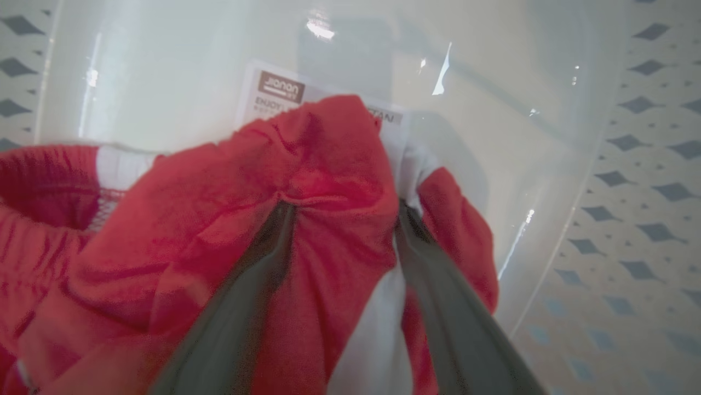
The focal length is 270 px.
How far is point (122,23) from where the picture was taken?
about 97 millimetres
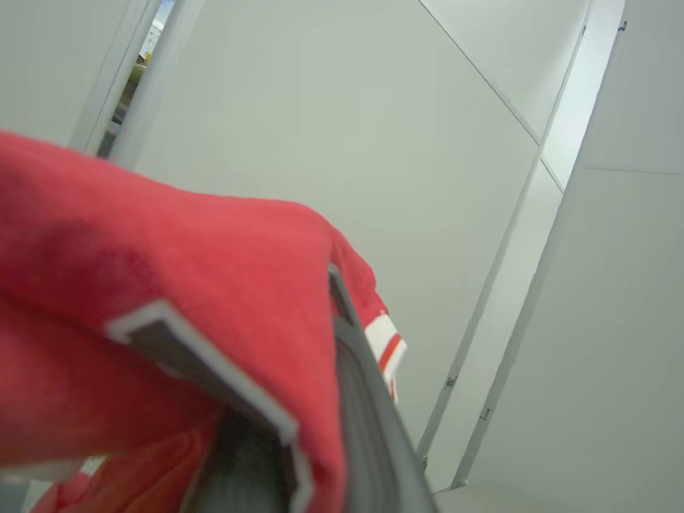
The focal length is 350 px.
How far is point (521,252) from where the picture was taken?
about 1112 millimetres
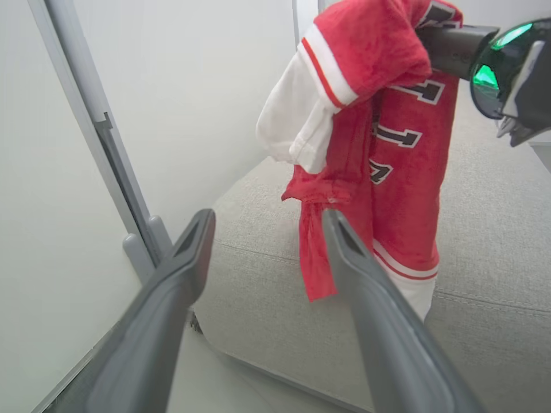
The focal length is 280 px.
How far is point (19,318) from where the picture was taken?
about 455 millimetres
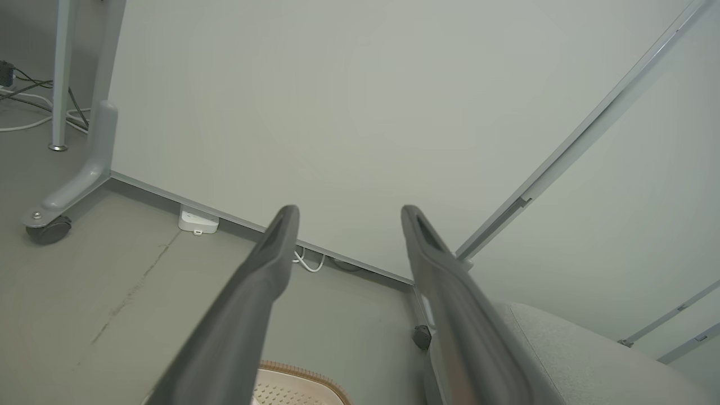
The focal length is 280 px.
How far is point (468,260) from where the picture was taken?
about 889 millimetres
